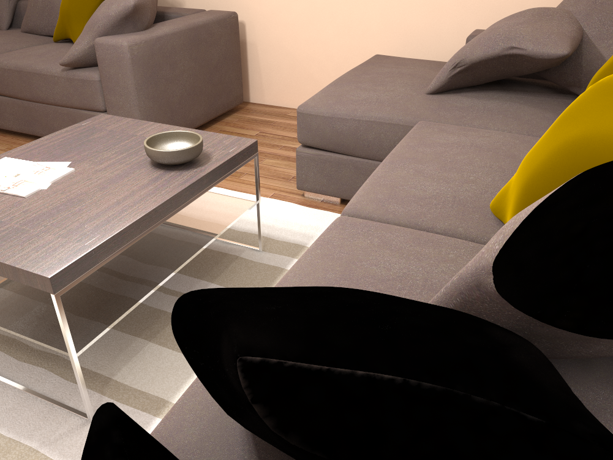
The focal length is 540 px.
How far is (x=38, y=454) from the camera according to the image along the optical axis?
5.24 ft

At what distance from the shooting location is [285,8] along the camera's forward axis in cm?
412

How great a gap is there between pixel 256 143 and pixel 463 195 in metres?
0.91

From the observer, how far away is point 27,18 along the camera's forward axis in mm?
4313

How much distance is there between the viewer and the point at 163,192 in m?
1.86

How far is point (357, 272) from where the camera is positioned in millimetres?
1423

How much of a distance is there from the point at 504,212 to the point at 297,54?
3051 mm

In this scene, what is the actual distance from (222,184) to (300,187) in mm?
515

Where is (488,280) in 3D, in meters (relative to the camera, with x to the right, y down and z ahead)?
(0.29, 0.08, 0.88)

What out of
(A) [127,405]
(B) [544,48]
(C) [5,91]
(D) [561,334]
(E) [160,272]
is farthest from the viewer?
(C) [5,91]

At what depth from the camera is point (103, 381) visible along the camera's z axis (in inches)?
73.1

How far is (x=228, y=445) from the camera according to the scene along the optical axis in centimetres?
98

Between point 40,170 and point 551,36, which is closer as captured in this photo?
point 40,170

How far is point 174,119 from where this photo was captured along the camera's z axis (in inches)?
143

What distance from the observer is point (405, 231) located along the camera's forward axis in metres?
1.63

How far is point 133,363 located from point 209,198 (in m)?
0.84

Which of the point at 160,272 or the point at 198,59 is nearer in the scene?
the point at 160,272

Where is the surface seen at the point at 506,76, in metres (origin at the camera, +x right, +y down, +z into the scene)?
(1.01, -0.77, 2.74)

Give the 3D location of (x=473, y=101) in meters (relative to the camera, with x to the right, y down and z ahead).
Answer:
(0.82, -0.63, 2.66)

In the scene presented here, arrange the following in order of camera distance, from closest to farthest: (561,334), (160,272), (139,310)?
(561,334) < (160,272) < (139,310)

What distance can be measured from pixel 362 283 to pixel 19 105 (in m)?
3.29

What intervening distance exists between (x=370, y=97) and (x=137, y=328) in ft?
5.23

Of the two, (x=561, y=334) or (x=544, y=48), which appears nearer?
(x=561, y=334)
